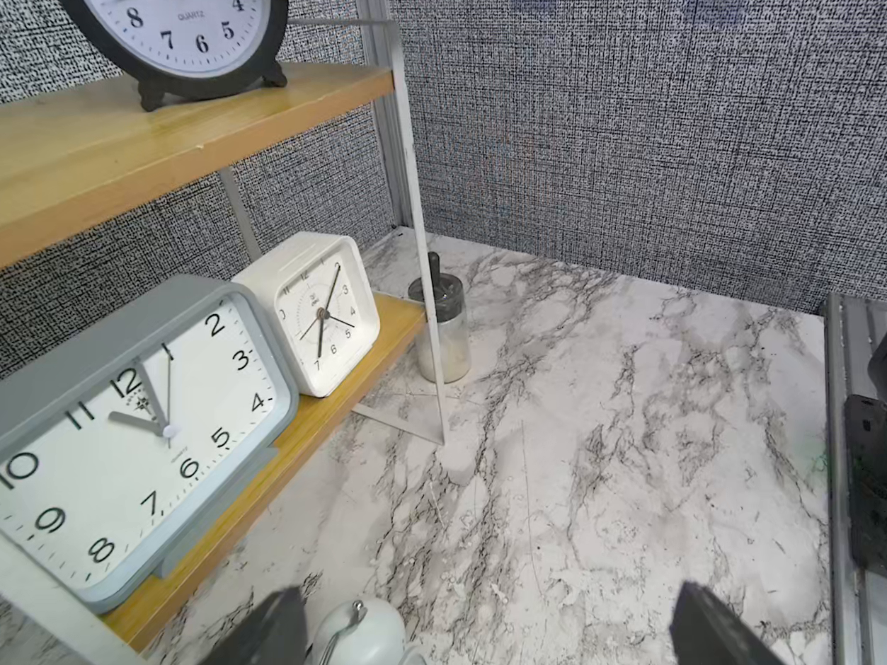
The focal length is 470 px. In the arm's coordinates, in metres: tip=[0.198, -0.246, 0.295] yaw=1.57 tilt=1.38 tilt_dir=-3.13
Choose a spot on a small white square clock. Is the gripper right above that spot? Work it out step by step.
Small white square clock: at (306, 284)
Where the gripper would land: below the picture
Gap right in the picture ≈ -0.116 m
Gap up in the picture ≈ 0.222 m
Picture right, in the arm's axes = (cos(yaw), sin(yaw)) = (cos(1.57), sin(1.57)) = (0.001, 1.000)
Picture up, in the arm's axes = (-sin(yaw), cos(yaw)) = (-1.000, 0.001)
Move = gap right × picture right + gap up × picture up = -0.116 × (0.001, 1.000) + 0.222 × (-1.000, 0.001) = (-0.222, -0.116) m
Goal = tip + move = (0.198, -0.246) + (-0.222, -0.116) = (-0.024, -0.362) m
Distance to move = √((-0.222)² + (-0.116)²) = 0.250 m
Lined up (within 0.02 m)? 0.250 ≥ 0.02, so no
